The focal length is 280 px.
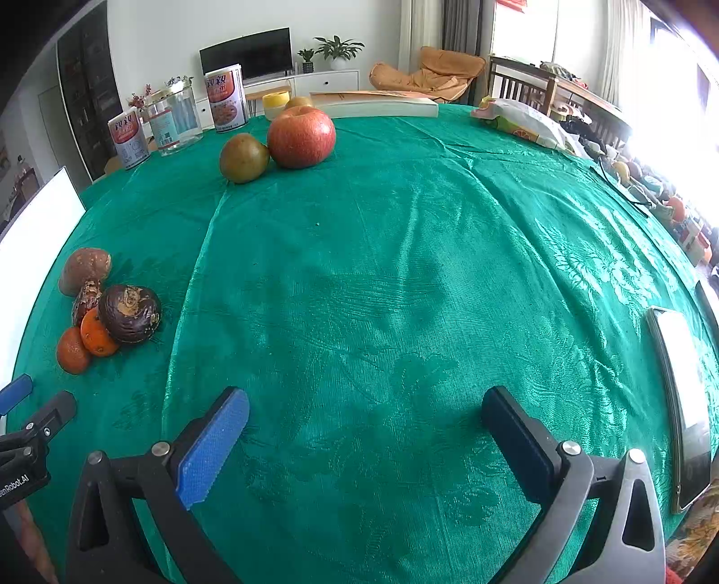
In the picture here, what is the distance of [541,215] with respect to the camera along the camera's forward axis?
0.647 feet

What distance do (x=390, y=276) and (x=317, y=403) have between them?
3.13 inches

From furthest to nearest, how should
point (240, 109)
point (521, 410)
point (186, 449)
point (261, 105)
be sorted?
point (261, 105), point (240, 109), point (521, 410), point (186, 449)

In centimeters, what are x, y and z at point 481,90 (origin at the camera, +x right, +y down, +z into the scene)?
(97.6, -182.5, 161.6)

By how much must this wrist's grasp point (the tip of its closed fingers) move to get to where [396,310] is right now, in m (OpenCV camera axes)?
(0.015, -0.036, 0.011)

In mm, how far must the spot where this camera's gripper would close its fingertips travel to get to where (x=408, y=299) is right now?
49

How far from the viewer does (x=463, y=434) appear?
10.2cm

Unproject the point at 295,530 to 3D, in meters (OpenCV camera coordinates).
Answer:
(-0.027, 0.085, 0.079)

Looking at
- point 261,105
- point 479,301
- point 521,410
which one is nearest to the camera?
point 521,410

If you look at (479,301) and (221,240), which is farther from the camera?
(221,240)

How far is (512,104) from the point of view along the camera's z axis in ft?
1.064

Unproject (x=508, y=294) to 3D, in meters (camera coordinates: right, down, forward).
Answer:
(0.084, -0.009, 0.146)

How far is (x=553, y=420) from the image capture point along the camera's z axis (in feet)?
0.332

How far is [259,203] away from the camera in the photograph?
20.3cm

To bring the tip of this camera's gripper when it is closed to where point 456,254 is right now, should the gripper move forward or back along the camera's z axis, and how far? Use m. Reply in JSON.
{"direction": "forward", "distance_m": 0.035}

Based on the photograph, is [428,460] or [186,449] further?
[428,460]

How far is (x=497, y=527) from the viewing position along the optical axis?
76 millimetres

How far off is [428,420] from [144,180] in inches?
18.12

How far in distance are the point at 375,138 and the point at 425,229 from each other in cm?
19.0

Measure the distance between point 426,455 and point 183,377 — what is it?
4.75 inches

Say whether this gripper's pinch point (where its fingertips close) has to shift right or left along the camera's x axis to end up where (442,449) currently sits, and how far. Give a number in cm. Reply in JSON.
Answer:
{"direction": "right", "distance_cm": 3.1}

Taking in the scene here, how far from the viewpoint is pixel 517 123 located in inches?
12.33

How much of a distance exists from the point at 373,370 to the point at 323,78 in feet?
9.264

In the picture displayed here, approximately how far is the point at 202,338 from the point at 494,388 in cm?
14.4

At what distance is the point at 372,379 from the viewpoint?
118mm

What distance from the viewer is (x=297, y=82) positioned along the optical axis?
1.860 meters

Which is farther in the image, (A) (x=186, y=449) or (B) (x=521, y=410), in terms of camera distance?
(B) (x=521, y=410)
